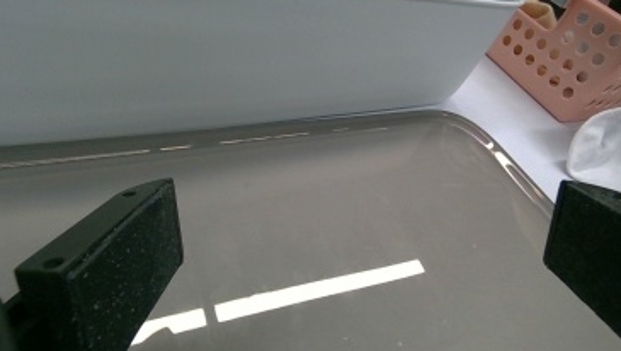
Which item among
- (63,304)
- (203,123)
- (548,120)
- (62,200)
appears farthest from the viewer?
(548,120)

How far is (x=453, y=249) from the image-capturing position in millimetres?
174

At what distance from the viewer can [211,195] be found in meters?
0.159

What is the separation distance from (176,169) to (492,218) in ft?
0.535

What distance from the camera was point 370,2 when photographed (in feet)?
0.523

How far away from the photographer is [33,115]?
0.137 metres

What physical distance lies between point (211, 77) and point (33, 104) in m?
0.063

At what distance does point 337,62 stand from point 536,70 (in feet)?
0.743

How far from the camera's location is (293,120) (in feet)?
0.658

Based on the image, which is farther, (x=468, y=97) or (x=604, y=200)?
(x=468, y=97)

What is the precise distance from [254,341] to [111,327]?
0.221ft

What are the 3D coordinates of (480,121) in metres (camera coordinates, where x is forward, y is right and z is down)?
(0.265, 0.125, -0.039)

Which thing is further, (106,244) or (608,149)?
(608,149)

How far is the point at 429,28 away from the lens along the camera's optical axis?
189 millimetres

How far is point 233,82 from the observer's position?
0.164m

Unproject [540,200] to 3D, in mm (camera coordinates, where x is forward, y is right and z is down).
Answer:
(219, 140, 15)

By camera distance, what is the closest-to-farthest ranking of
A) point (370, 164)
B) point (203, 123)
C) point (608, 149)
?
point (203, 123) → point (370, 164) → point (608, 149)

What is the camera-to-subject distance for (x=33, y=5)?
0.361ft

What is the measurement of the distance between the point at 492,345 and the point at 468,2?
0.162m

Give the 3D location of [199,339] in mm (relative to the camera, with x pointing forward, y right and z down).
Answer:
(120, -36, 54)

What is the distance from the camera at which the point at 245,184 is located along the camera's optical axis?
167 mm

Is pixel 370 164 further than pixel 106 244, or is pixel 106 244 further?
pixel 370 164

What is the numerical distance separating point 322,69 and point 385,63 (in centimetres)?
3.9
